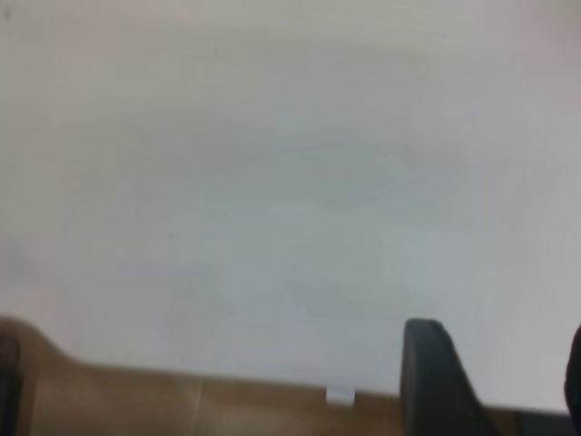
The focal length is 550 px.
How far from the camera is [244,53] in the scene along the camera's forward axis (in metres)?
0.464

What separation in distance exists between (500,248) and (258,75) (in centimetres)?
23.6

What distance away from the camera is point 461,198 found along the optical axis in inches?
17.04

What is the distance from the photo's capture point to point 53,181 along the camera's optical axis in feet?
1.411

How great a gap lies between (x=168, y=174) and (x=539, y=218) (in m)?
0.290

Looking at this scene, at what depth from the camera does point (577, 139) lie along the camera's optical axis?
0.448m

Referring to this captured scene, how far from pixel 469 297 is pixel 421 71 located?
0.190 metres

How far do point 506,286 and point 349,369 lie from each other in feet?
0.436

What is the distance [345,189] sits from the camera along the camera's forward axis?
1.423 feet

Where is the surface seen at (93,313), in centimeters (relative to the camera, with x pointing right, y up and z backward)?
(-13.9, -6.6, -40.2)

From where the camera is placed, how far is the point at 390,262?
1.370 ft

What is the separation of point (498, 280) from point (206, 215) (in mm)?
226

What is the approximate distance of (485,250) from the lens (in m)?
0.421

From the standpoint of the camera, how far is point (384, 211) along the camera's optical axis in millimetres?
429

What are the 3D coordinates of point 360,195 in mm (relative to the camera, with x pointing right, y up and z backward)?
(59, 21, -432)

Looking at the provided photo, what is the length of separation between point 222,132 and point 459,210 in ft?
0.645

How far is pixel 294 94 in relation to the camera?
45.5 centimetres

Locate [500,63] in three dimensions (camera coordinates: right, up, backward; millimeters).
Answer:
(180, 133, -466)
